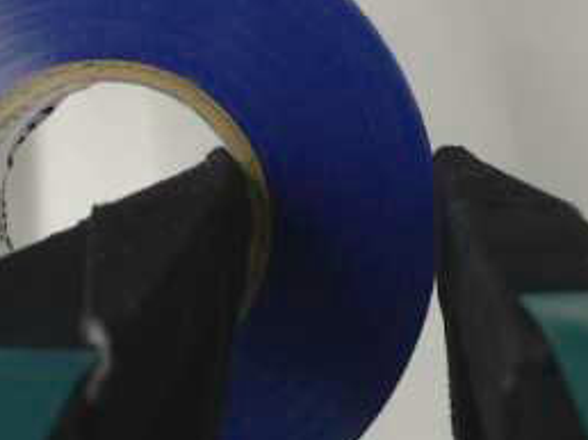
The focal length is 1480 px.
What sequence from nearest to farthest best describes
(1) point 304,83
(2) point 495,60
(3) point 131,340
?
1. (3) point 131,340
2. (1) point 304,83
3. (2) point 495,60

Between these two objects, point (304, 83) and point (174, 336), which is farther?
point (304, 83)

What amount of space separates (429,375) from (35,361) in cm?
16.3

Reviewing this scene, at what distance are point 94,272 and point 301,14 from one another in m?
0.042

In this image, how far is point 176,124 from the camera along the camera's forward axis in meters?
0.251

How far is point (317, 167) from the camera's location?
0.468 feet

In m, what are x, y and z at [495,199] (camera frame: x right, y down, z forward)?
(0.018, -0.002, 0.132)

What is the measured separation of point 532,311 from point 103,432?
30 millimetres

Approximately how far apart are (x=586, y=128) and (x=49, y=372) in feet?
0.602

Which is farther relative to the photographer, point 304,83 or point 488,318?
point 304,83

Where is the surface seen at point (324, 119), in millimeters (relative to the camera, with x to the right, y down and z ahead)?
(3, -10, 143)

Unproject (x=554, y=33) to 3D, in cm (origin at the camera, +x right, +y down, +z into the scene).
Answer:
(4.7, -3.3, 26.2)

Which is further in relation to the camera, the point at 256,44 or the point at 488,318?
the point at 256,44

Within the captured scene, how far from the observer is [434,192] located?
0.141 m

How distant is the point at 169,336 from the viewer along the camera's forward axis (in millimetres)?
109

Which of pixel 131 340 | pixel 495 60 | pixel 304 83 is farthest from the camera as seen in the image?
pixel 495 60

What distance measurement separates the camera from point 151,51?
0.144 meters

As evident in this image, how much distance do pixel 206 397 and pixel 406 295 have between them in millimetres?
25

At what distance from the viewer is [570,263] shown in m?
0.112

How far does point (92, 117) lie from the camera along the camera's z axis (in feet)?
0.818

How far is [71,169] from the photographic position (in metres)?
0.247

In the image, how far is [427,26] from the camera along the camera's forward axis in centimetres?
25.9

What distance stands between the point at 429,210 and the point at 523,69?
0.409 ft
